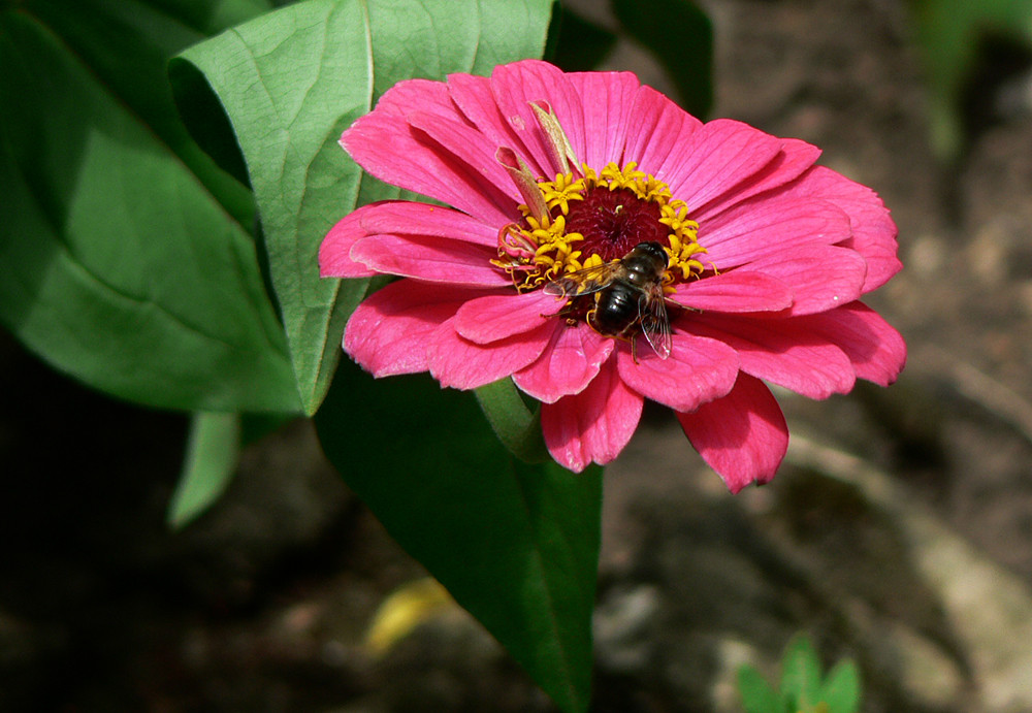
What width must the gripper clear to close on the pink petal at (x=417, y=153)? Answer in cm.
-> 1.0 centimeters.
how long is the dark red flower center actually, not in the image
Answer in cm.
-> 1.2 centimeters.
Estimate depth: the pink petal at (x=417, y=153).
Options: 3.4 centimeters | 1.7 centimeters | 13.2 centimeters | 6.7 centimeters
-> 13.2 centimeters
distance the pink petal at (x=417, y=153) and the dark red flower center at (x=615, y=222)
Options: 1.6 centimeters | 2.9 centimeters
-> 2.9 centimeters
